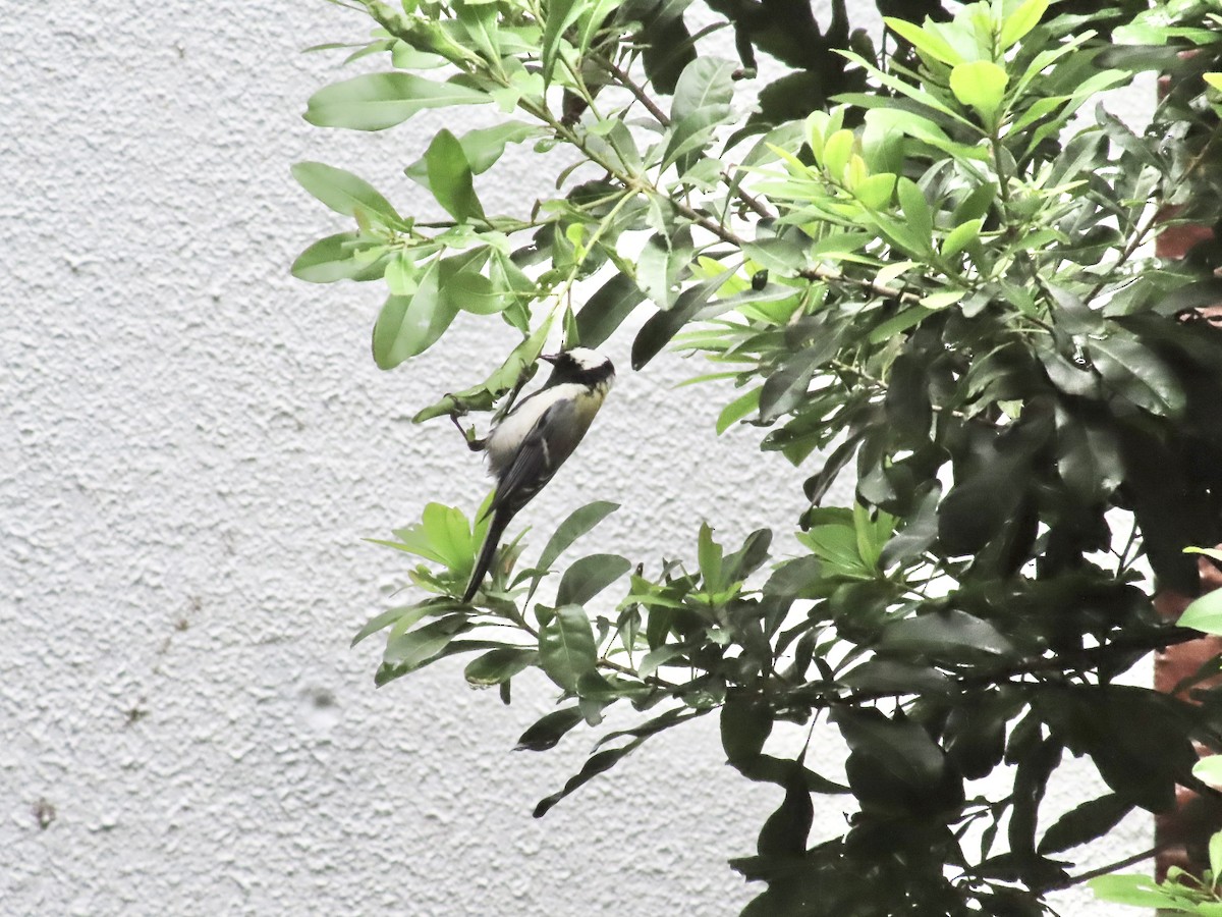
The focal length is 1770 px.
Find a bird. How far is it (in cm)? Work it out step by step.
Location: (540, 440)
Opposite edges: (462, 599), (592, 349)
Span in the image = √((592 − 462)² + (599 − 349)²) = 282 px
Actual span ≈ 13.7 cm
Distance = focal length × actual span ÷ span in the image = 1770 × 13.7 ÷ 282 = 86.0 cm
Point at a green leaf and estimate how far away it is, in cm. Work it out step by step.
Location: (384, 102)
Opposite edges: (306, 109), (484, 94)
Span in the image = √((484 − 306)² + (109 − 94)²) = 179 px
Actual span ≈ 8.5 cm
Distance = focal length × actual span ÷ span in the image = 1770 × 8.5 ÷ 179 = 84.1 cm
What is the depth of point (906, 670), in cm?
98.2
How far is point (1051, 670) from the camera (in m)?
1.000
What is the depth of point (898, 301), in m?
0.890
